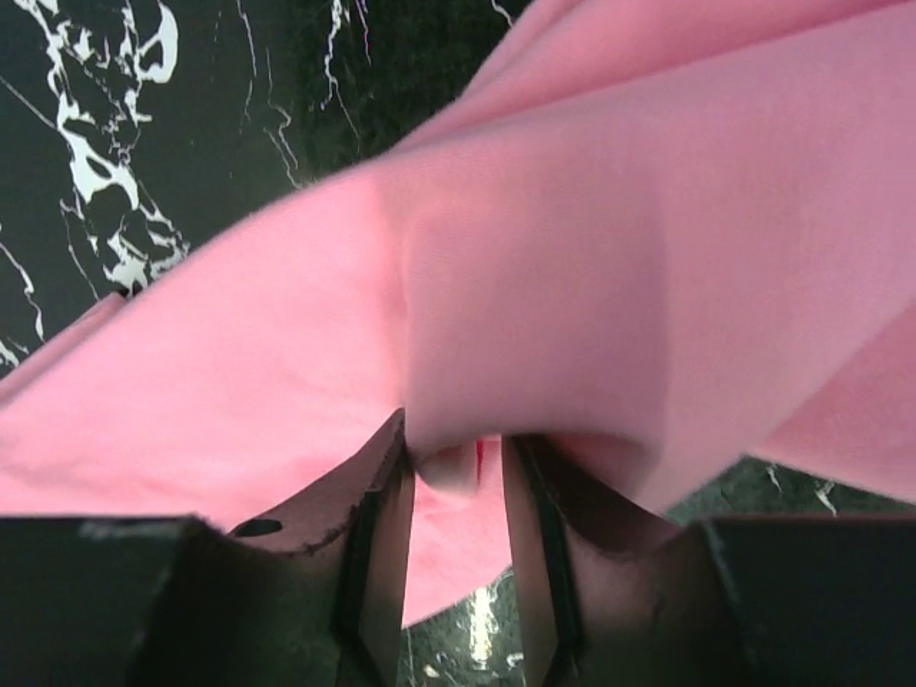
1. Straight-line distance, gripper fingertips to the pink cloth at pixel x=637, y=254? Reply in plain English.
Straight-line range from the fingertips to the pink cloth: 66 millimeters.
